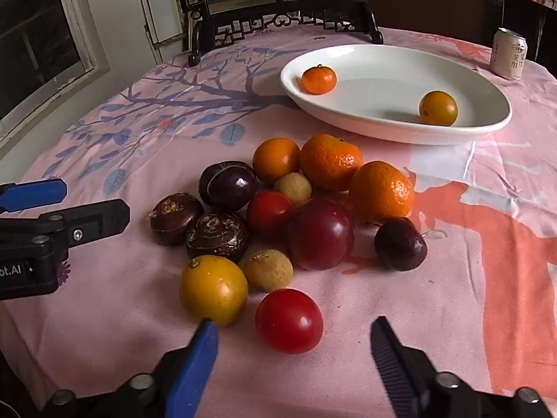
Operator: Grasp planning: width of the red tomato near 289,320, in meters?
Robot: 0.032 m
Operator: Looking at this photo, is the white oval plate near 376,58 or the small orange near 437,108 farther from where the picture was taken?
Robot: The white oval plate
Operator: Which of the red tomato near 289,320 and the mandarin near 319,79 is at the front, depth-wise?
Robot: The red tomato
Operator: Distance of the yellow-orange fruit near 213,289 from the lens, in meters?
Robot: 0.134 m
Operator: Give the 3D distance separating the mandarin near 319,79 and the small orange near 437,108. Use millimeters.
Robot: 129 mm
